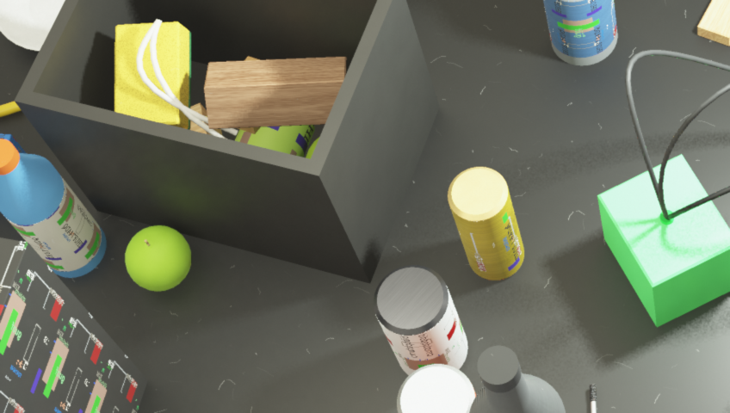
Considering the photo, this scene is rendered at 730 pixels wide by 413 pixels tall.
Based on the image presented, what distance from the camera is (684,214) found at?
1.442 m

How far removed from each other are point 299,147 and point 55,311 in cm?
33.5

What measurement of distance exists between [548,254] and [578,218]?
0.151 ft

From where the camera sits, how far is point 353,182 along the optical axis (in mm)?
1467

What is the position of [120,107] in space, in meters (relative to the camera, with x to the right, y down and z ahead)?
(-0.227, -0.092, 1.535)

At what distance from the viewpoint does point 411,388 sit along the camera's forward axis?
4.552 ft

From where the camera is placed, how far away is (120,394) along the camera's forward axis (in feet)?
4.987

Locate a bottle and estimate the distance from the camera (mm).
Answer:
(48, 213), 1537 mm

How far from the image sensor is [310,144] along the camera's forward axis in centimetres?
165.6

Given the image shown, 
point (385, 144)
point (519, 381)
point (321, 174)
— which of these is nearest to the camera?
point (519, 381)

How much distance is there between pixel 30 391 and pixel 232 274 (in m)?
0.307

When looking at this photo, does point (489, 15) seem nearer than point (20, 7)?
Yes

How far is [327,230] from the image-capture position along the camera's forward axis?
4.888 feet

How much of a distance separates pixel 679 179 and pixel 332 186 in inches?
12.07

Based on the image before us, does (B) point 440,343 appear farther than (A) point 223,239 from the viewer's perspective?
No

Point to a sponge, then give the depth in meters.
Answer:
[170,67], 1.531 meters

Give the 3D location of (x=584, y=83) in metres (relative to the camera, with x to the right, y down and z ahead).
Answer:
(0.215, -0.120, 1.629)

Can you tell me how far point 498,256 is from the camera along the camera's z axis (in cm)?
150.4

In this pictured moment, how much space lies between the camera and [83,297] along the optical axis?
5.353 feet
